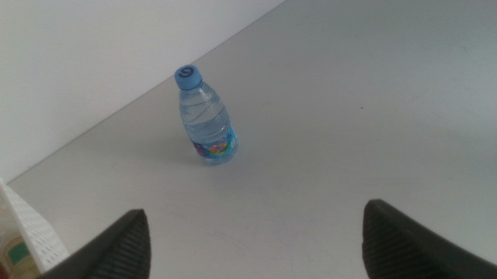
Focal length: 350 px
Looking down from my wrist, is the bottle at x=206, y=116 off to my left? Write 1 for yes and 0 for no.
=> 1
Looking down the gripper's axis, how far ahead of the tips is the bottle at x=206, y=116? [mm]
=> 346 mm more.
